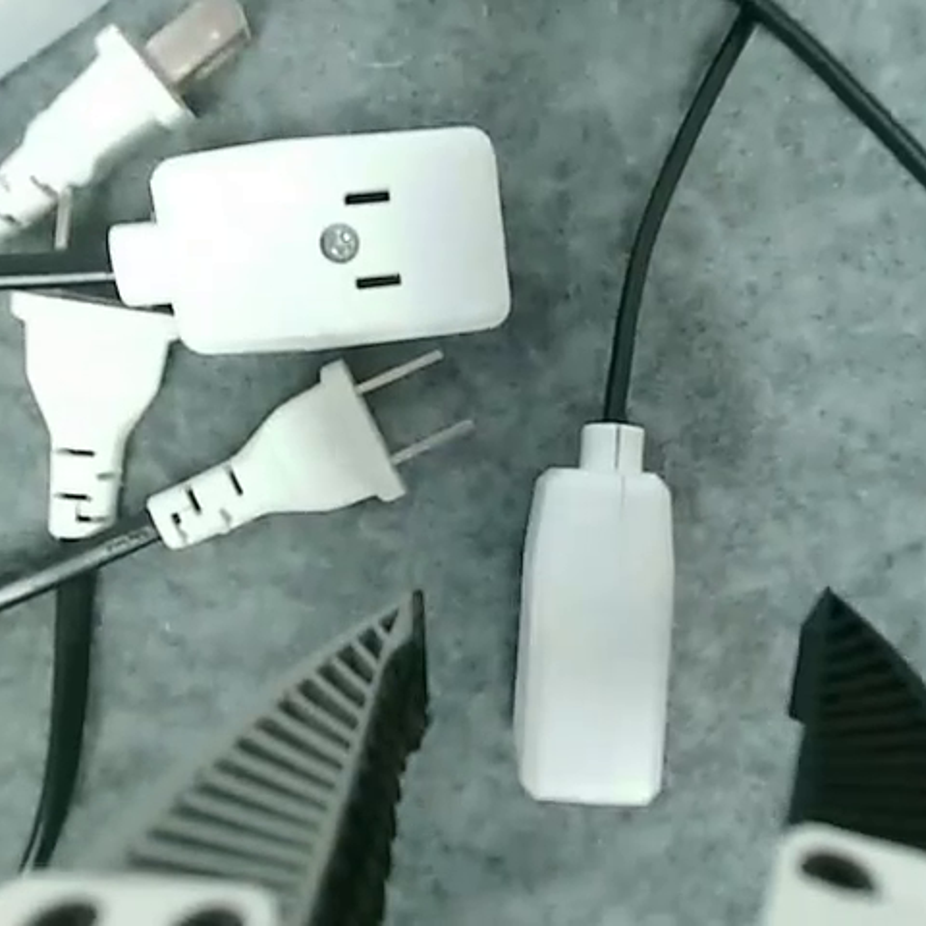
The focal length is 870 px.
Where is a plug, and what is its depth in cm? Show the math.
Location: (299, 465)
Endpoints: (294, 397), (319, 512)
Size in the image = sqrt((319 - 294)^2 + (512 - 397)^2) = 118 px
True size: about 1.9 cm
Distance from the camera = focal length * true size / size in the image = 870 * 1.9 / 118 = 14.0 cm
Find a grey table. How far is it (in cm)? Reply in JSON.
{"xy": [909, 444], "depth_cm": 16.5}
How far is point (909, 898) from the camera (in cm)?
7.0
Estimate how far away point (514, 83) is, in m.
0.151
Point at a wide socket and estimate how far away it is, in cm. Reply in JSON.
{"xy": [321, 234], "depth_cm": 13.1}
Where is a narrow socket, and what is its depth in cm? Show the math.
Location: (597, 635)
Endpoints: (584, 804), (608, 423)
Size in the image = sqrt((608 - 584)^2 + (804 - 423)^2) = 382 px
True size: about 5.9 cm
Distance from the camera = focal length * true size / size in the image = 870 * 5.9 / 382 = 13.4 cm
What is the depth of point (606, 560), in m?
0.134
